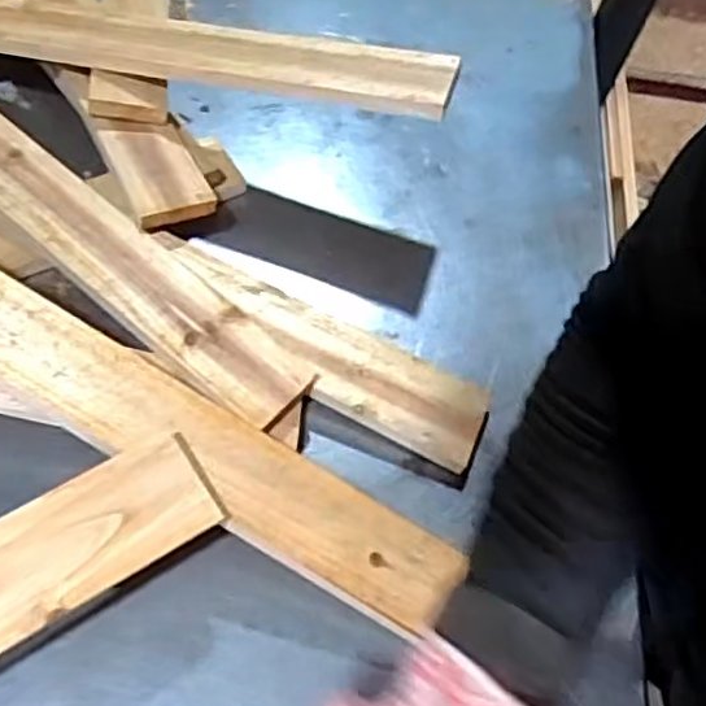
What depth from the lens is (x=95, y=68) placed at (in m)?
0.582

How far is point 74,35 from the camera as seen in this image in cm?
58.7

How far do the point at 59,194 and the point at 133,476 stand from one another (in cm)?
23.2

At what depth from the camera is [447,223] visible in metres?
0.648

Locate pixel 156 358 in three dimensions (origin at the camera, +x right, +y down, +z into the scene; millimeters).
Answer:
(-126, 4, 495)

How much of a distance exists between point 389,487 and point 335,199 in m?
0.248

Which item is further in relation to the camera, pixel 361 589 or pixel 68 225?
pixel 68 225

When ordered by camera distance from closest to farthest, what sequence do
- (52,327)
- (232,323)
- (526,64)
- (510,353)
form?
1. (52,327)
2. (232,323)
3. (510,353)
4. (526,64)

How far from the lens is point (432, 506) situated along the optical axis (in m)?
0.526

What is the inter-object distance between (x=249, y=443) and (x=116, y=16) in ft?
1.223

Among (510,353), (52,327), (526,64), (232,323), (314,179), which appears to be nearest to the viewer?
(52,327)

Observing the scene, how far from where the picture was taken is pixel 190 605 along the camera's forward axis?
476 mm

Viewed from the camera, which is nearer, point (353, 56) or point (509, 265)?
point (353, 56)

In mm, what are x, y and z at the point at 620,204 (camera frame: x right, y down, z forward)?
(320, -180, 982)

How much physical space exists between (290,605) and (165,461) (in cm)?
12.9

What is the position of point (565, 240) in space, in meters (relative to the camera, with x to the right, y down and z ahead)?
(0.169, -0.091, 0.653)

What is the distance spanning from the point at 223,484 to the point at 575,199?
1.291 feet

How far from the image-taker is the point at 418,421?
53.4 centimetres

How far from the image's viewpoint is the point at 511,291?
625 millimetres

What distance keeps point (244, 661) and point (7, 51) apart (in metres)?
0.490

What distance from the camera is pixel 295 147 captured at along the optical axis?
2.217 ft

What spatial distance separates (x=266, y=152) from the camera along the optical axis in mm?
661

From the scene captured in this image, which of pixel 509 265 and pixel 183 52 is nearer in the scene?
pixel 183 52
